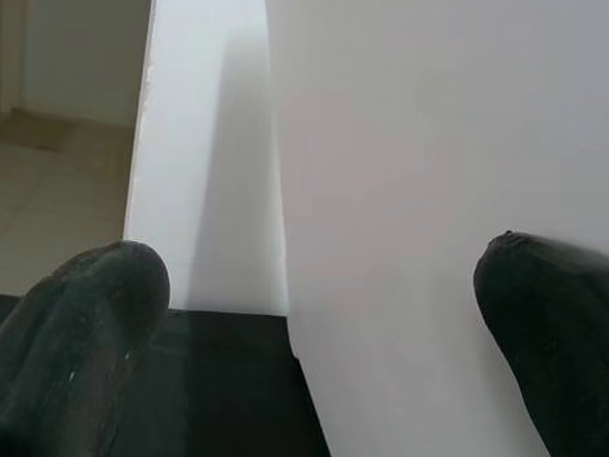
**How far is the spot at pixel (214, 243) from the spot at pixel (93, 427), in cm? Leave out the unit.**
39.7

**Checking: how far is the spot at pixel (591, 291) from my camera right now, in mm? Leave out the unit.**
73

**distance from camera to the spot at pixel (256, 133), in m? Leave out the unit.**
0.430

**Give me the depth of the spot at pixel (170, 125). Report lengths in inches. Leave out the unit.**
16.4

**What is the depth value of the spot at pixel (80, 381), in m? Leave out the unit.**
0.064

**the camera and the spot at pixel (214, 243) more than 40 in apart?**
No

